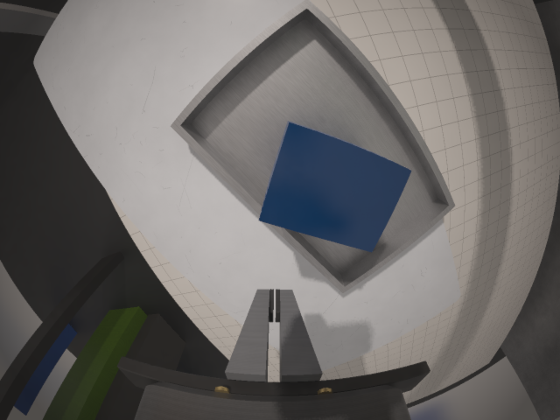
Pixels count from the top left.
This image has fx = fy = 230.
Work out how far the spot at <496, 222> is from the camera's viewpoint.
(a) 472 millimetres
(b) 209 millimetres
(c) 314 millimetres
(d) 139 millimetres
(b)
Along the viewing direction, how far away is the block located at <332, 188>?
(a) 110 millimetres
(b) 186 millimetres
(a)
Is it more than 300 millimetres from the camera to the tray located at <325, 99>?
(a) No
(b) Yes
(a)
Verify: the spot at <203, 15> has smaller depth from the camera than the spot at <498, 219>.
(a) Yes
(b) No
(a)
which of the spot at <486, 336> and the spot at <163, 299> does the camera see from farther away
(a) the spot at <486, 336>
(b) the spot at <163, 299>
(b)
